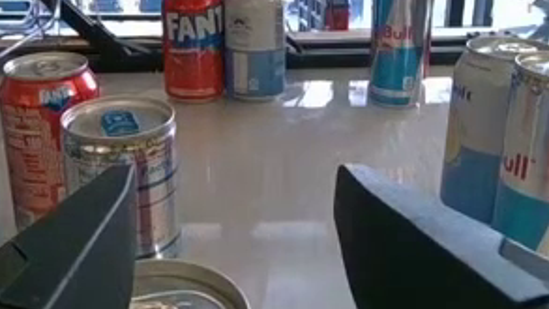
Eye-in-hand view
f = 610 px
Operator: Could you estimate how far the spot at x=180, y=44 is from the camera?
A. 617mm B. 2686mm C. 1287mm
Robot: A
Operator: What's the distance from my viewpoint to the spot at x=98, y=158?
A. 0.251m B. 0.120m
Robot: A
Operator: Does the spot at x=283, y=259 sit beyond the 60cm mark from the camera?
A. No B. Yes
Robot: A
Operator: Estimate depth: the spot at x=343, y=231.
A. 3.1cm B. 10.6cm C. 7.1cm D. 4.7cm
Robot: B
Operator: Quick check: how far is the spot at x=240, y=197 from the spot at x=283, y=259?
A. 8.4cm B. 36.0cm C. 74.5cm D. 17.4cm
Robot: A
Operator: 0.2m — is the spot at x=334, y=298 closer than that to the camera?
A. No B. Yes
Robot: A
